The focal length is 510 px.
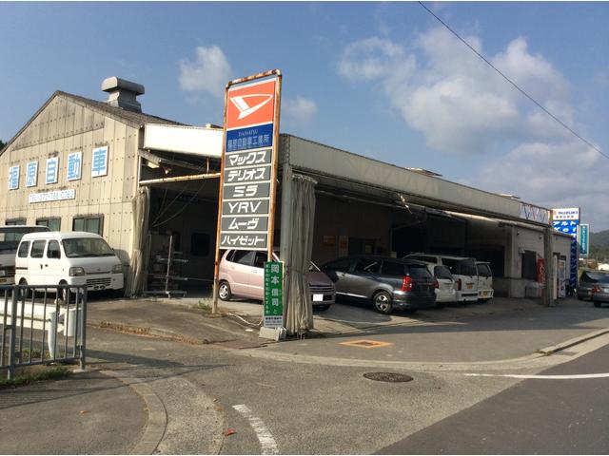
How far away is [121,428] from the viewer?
16.5 feet

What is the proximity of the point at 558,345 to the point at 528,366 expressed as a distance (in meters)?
2.93

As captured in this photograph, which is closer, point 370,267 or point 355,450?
point 355,450

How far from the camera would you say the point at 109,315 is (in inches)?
488

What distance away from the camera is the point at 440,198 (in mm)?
17797

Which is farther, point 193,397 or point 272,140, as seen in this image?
point 272,140

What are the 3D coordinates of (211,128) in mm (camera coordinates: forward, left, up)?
(13742, 2483, 2661)

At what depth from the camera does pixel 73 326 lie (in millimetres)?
7477

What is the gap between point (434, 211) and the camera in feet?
69.7

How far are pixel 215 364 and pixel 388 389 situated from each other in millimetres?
2836

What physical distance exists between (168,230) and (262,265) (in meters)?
5.61

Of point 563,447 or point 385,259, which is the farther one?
point 385,259

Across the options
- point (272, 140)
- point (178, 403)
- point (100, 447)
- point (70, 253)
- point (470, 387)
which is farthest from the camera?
point (70, 253)

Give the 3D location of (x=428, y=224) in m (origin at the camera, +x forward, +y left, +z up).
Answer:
(28.02, -6.77, 0.18)

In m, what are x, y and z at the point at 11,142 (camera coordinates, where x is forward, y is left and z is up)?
(23.22, 13.23, 3.85)

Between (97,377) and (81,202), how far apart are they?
43.2 ft

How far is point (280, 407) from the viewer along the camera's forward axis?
5949 millimetres

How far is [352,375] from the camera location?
7.71 m

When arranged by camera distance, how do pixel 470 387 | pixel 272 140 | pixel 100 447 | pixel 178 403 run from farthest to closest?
1. pixel 272 140
2. pixel 470 387
3. pixel 178 403
4. pixel 100 447

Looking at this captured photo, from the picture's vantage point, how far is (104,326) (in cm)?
1158

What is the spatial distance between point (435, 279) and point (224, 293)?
680 cm

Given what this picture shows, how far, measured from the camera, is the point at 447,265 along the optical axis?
62.7 ft

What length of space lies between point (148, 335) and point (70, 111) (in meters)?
12.7
